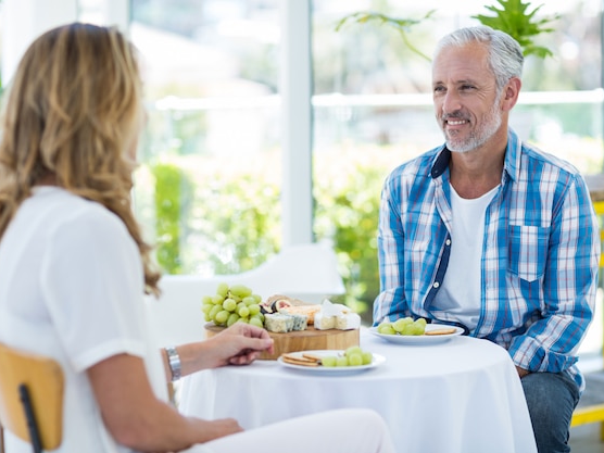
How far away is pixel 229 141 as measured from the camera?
9879mm

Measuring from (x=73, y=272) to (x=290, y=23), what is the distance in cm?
680

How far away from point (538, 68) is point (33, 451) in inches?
267

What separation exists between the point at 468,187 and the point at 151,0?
5145mm

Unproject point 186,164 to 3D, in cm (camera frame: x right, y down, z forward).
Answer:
(-70, -38, 1000)

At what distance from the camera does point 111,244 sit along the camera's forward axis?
284 cm

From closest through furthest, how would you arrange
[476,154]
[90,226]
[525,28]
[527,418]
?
[90,226]
[527,418]
[476,154]
[525,28]

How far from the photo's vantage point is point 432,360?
398 centimetres

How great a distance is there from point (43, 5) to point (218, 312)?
6.00 m

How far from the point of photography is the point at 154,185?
10049 mm

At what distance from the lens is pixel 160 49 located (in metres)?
9.98

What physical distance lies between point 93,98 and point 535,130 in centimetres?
674

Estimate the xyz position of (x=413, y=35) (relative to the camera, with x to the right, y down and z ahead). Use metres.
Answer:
(0.63, -1.09, 9.36)

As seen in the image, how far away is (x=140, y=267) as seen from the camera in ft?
9.64

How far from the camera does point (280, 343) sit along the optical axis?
4017mm

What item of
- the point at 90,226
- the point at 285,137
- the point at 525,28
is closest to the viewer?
the point at 90,226

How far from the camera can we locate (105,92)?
297 centimetres

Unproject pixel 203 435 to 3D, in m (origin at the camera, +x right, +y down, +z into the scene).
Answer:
(-0.19, 0.41, 3.20)

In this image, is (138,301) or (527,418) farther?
(527,418)

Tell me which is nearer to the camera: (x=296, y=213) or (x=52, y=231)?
(x=52, y=231)

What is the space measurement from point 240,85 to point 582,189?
16.6ft

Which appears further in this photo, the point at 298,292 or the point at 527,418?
the point at 298,292

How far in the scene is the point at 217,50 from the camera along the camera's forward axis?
987 centimetres
